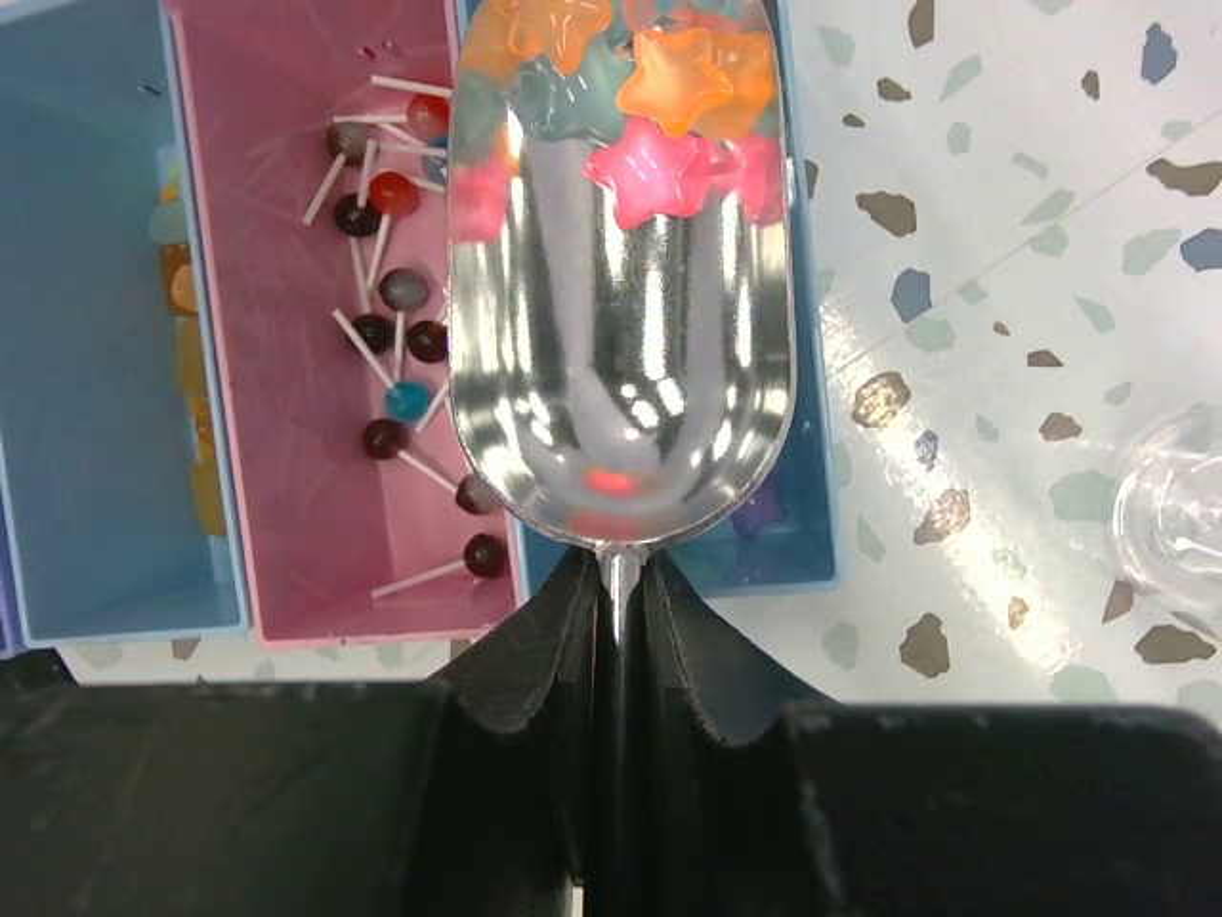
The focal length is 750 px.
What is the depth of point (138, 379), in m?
0.248
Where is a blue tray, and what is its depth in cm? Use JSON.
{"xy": [799, 558], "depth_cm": 19.1}
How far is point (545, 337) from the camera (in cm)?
12.4
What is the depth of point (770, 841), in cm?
4.2
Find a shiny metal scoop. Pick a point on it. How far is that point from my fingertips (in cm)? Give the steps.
Where the fingertips would meet: at (619, 561), depth ≈ 14.9 cm
Shiny metal scoop: at (621, 358), depth ≈ 12.2 cm
Forward = object depth − fingertip depth = 12.2 − 14.9 = -2.7 cm
Right of the fingertips ≈ 0.1 cm
Down from the fingertips ≈ -3.6 cm
Straight-line distance = √(forward² + right² + down²) = √((-2.7)² + 0.1² + (-3.6)²) = 4.5 cm
